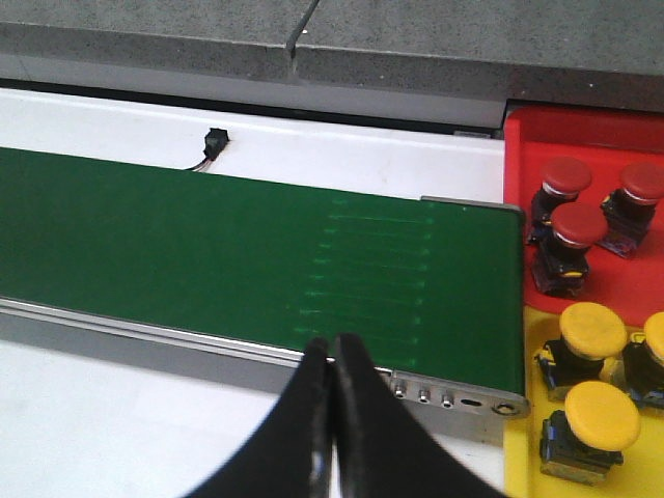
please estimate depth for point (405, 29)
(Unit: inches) Close to 20.7 inches.
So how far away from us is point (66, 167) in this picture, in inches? Around 17.9 inches.
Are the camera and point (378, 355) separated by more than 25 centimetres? yes
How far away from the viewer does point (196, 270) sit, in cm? Point (196, 270) sits about 37.1 centimetres away.
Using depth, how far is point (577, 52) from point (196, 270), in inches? It's about 15.7 inches.
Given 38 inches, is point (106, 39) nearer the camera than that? yes
